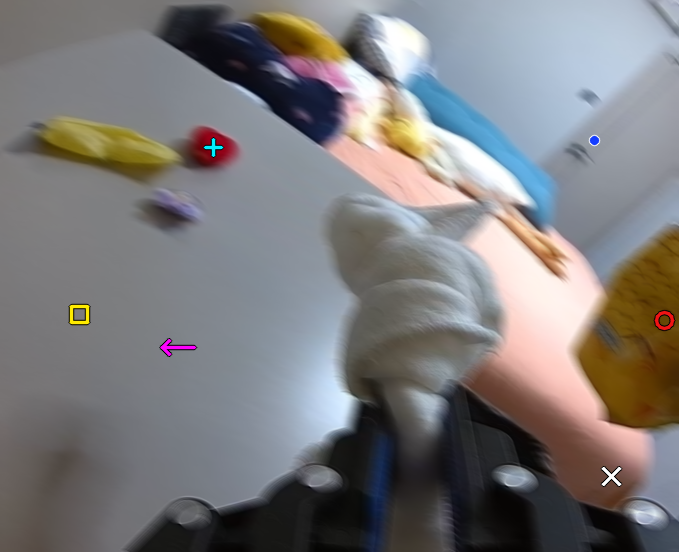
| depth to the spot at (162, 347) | 0.252 meters |
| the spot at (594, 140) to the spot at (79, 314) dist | 3.393 meters |
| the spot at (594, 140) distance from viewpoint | 2.678 meters |
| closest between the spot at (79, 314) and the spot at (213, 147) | The spot at (79, 314) |
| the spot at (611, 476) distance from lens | 1.185 meters |
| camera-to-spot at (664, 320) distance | 0.153 meters |
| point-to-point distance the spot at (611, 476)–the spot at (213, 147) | 1.623 meters |
